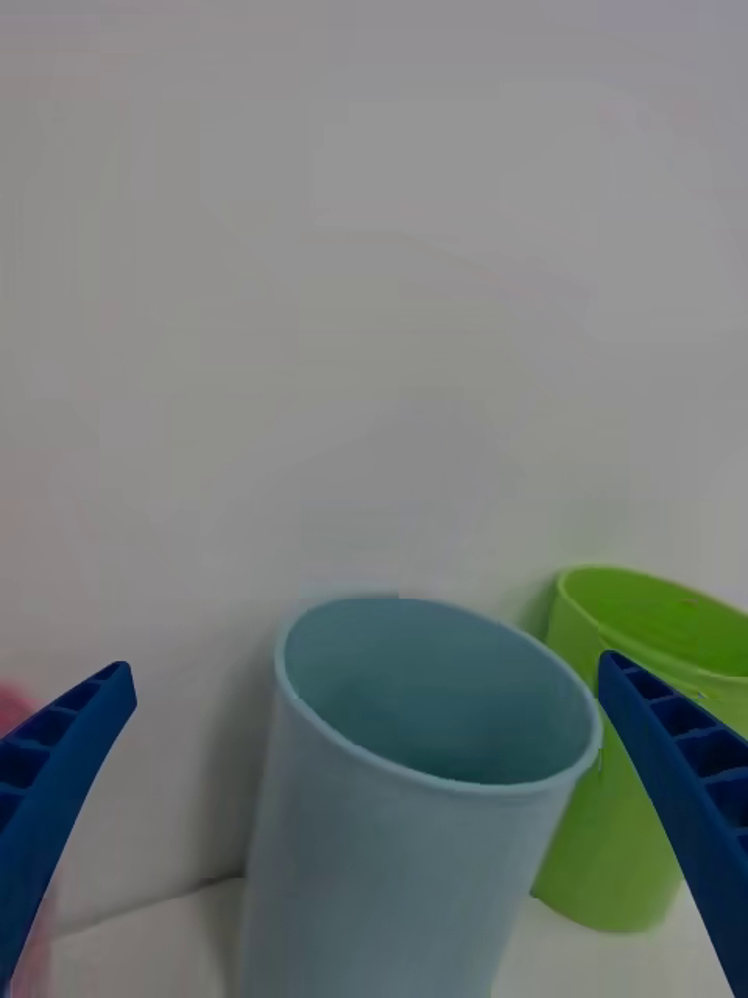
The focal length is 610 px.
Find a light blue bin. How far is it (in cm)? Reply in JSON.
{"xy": [388, 842], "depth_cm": 25.2}
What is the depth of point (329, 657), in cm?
37.1
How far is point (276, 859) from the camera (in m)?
0.29
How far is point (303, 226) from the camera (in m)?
0.30
